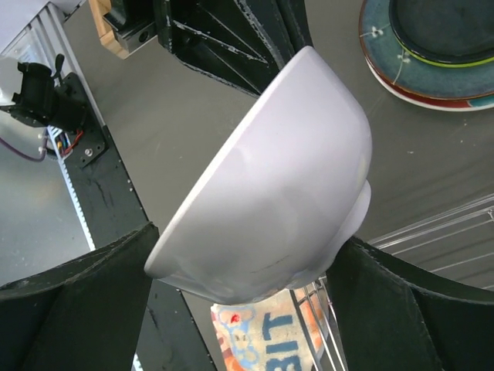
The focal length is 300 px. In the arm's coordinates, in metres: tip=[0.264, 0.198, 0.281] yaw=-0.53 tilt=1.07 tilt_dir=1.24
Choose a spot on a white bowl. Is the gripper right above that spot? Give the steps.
White bowl: pixel (265, 220)
Going straight down, the gripper lands at: (239, 229)
Gap right in the picture ≈ 0.028 m
Gap up in the picture ≈ 0.000 m
Picture right, in the arm's axes = (cos(yaw), sin(yaw)) = (cos(-0.53), sin(-0.53)) = (0.863, -0.506)
Picture up, in the arm's axes = (-sin(yaw), cos(yaw)) = (0.506, 0.863)
Move = gap right × picture right + gap up × picture up = 0.028 × (0.863, -0.506) + 0.000 × (0.506, 0.863) = (0.024, -0.014) m
Target = tip + move = (0.264, 0.198) + (0.024, -0.014) = (0.288, 0.184) m
Length of the move = √(0.024² + (-0.014)²) = 0.028 m
Lined up (within 0.02 m)? 0.028 ≥ 0.02, so no
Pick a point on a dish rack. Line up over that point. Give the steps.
Dish rack: pixel (448, 243)
Going straight down, the gripper lands at: (239, 229)
Gap right in the picture ≈ 0.157 m
Gap up in the picture ≈ -0.010 m
Picture right, in the arm's axes = (cos(yaw), sin(yaw)) = (cos(-0.53), sin(-0.53)) = (0.863, -0.506)
Picture up, in the arm's axes = (-sin(yaw), cos(yaw)) = (0.506, 0.863)
Move = gap right × picture right + gap up × picture up = 0.157 × (0.863, -0.506) + (-0.010) × (0.506, 0.863) = (0.130, -0.088) m
Target = tip + move = (0.264, 0.198) + (0.130, -0.088) = (0.394, 0.110) m
Length of the move = √(0.130² + (-0.088)²) = 0.157 m
Lined up to begin with (within 0.02 m)? 0.157 ≥ 0.02, so no
